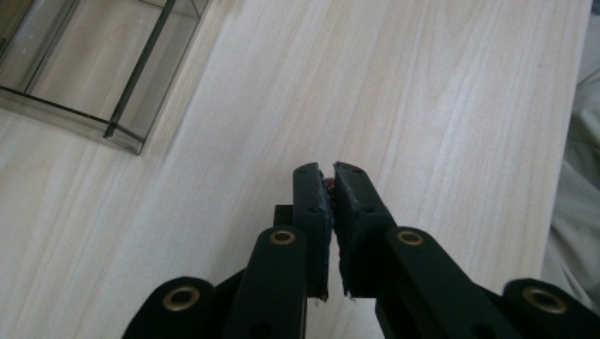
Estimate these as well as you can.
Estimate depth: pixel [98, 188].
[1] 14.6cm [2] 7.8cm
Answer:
[1] 14.6cm
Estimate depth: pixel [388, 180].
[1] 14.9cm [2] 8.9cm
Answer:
[1] 14.9cm
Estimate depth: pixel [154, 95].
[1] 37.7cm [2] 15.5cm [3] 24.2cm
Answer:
[2] 15.5cm
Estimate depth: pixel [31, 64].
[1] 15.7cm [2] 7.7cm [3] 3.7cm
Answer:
[1] 15.7cm
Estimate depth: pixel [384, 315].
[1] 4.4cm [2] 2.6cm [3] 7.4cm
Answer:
[3] 7.4cm
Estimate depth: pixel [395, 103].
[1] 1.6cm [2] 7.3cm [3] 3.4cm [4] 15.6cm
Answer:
[4] 15.6cm
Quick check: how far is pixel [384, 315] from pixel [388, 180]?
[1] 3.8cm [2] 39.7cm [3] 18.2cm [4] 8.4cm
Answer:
[4] 8.4cm
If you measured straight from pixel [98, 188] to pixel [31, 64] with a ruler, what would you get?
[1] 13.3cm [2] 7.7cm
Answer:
[2] 7.7cm
